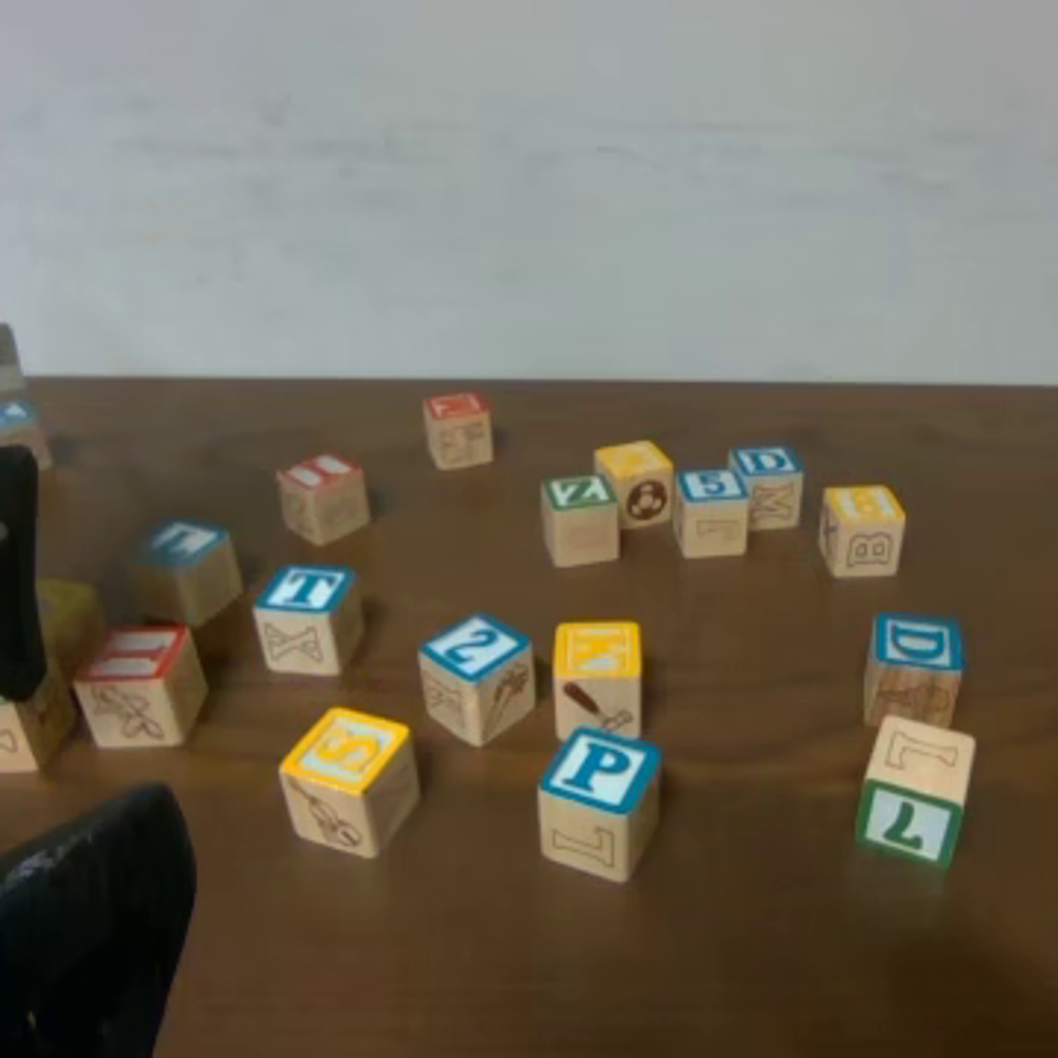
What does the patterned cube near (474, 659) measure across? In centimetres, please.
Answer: 4.4 cm
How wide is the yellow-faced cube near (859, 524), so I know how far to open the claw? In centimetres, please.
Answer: 3.7 cm
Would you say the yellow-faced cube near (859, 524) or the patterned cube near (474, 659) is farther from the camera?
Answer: the yellow-faced cube
